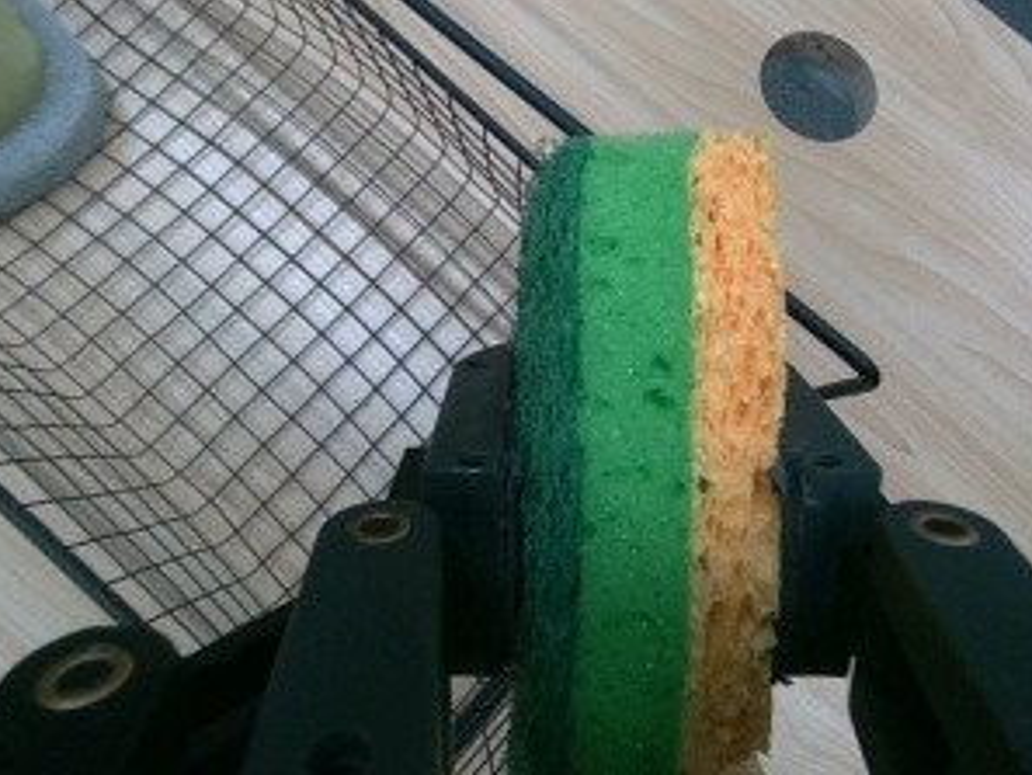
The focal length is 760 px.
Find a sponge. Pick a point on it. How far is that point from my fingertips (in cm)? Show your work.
Where the fingertips would meet: at (614, 401), depth ≈ 11.2 cm
Sponge: at (651, 366), depth ≈ 7.3 cm
Forward = object depth - fingertip depth = 7.3 - 11.2 = -3.9 cm
Right of the fingertips ≈ 0.0 cm
Down from the fingertips ≈ -0.6 cm
Total distance = √(forward² + right² + down²) = √((-3.9)² + 0.0² + (-0.6)²) = 3.9 cm
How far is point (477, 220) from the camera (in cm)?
27.1
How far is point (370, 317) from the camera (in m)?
0.259
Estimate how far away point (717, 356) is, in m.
0.073
